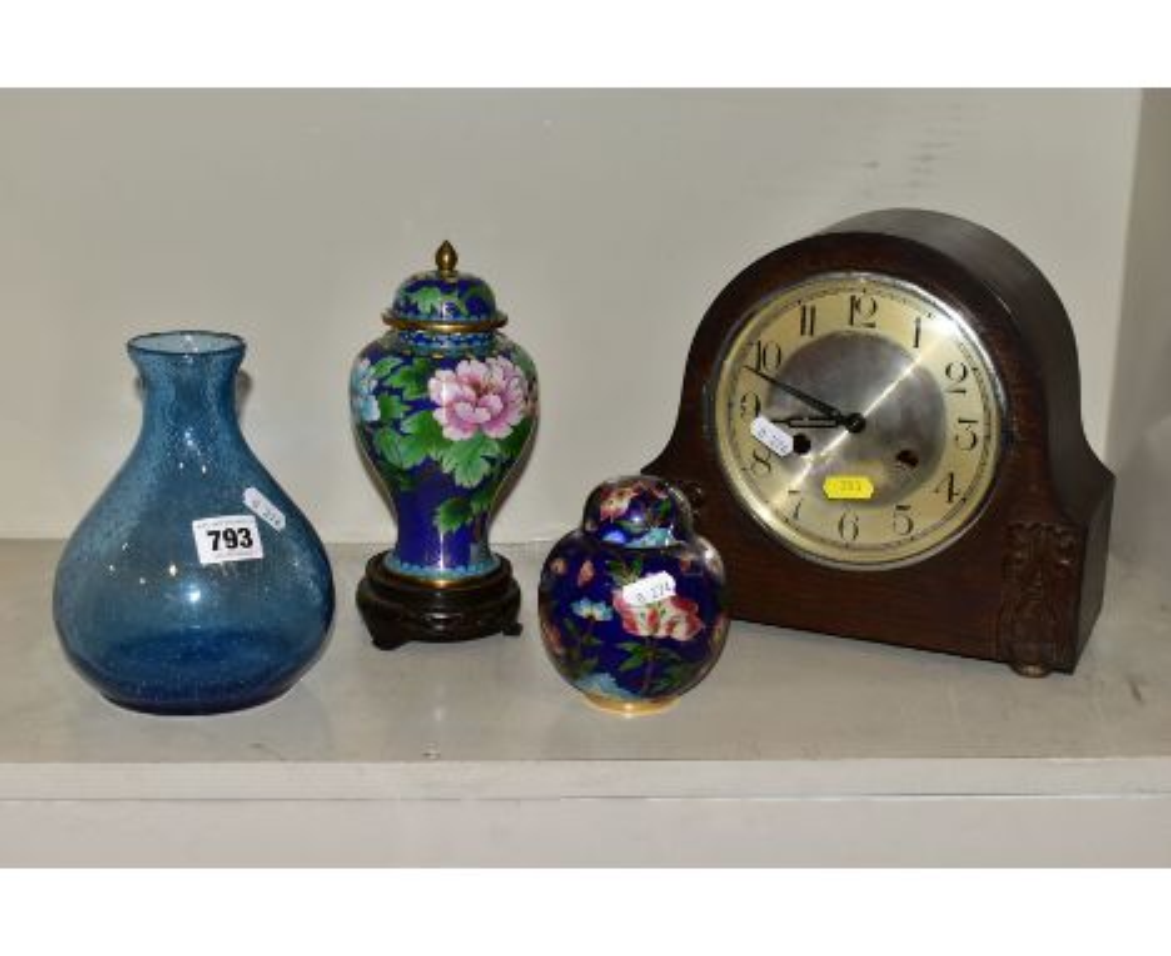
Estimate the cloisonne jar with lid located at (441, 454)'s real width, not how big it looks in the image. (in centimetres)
8.5 centimetres

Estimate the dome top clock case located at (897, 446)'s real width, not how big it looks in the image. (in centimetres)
27.0 centimetres

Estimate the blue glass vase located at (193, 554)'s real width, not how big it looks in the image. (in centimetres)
13.3 centimetres

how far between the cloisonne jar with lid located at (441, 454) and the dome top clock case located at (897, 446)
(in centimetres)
24.2 centimetres

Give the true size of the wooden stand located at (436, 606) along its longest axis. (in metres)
0.087 metres

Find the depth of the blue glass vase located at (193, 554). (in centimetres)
124.6 centimetres

